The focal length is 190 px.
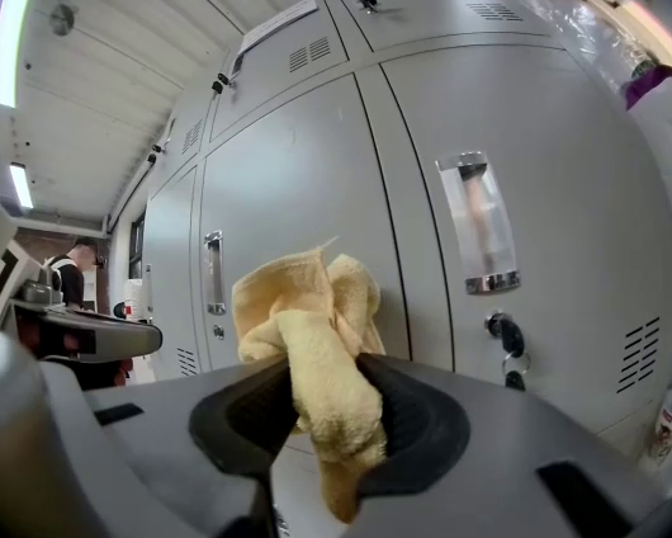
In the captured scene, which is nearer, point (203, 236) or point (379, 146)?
point (379, 146)

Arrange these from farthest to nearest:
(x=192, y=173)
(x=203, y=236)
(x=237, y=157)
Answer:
(x=192, y=173)
(x=203, y=236)
(x=237, y=157)

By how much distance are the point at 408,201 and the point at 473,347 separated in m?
0.119

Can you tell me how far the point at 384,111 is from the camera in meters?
0.144

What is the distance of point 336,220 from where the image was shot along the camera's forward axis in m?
0.160

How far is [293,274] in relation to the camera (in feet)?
0.358

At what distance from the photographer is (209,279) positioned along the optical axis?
229mm

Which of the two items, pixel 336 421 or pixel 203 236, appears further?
pixel 203 236

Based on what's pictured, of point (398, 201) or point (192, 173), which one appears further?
point (192, 173)

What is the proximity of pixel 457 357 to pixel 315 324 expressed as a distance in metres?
0.108

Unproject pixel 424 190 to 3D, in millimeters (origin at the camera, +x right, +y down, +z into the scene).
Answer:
(68, -59, 133)

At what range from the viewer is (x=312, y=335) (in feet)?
0.290

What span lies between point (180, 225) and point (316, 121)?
0.923 feet

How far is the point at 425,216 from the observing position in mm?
132

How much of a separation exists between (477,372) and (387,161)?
0.588ft

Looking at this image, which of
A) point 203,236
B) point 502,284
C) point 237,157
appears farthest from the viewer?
point 203,236

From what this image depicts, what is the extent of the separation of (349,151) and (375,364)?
0.169 metres

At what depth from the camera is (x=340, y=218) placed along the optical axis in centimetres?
15.9

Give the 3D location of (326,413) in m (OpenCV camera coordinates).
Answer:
(-0.004, 0.059, 0.069)

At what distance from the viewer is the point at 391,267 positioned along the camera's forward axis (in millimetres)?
142

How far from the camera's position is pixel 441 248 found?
128mm

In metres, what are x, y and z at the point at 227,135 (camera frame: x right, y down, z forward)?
(-0.170, -0.206, 0.235)

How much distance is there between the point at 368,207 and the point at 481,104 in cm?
14.3
